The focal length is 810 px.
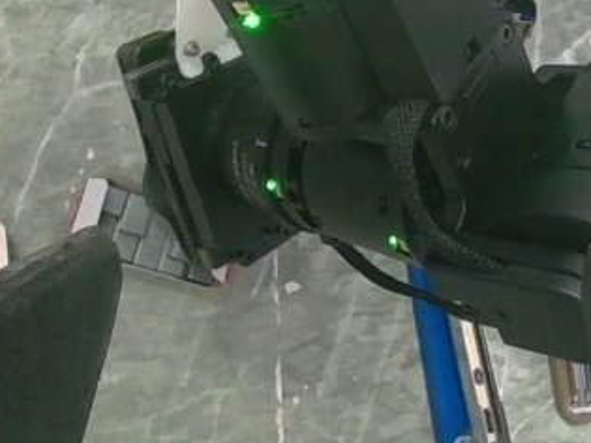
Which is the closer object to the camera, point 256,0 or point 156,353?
point 256,0

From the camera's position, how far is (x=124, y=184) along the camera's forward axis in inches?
17.35

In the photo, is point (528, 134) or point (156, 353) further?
point (156, 353)

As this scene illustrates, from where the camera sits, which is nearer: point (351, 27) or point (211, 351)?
point (351, 27)

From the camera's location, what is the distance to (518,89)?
0.757 feet

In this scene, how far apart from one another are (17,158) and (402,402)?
9.52 inches

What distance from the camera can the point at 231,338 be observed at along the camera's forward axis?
1.428ft

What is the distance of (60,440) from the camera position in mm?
131

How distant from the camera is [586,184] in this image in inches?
7.86

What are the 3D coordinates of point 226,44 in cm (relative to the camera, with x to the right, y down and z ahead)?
(-2.6, -6.8, 31.0)

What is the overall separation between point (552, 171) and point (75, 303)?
12.8 cm

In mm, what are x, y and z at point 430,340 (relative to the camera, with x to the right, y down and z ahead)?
(78, 67, 463)

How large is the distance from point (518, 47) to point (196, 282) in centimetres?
24.8

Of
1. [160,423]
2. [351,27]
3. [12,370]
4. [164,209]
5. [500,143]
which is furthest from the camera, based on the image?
[160,423]

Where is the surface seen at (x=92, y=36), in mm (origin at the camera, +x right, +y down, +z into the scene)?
(-112, -104, 459)

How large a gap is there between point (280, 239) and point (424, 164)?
14.1 cm

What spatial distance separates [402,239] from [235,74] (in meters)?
0.106

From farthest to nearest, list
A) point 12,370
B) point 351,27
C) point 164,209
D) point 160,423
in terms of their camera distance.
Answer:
1. point 160,423
2. point 164,209
3. point 351,27
4. point 12,370

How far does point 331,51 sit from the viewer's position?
0.211 metres

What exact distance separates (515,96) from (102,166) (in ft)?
0.877

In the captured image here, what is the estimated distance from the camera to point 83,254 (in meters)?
0.138

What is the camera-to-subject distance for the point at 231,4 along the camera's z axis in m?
0.213

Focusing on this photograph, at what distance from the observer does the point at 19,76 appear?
43.9 cm
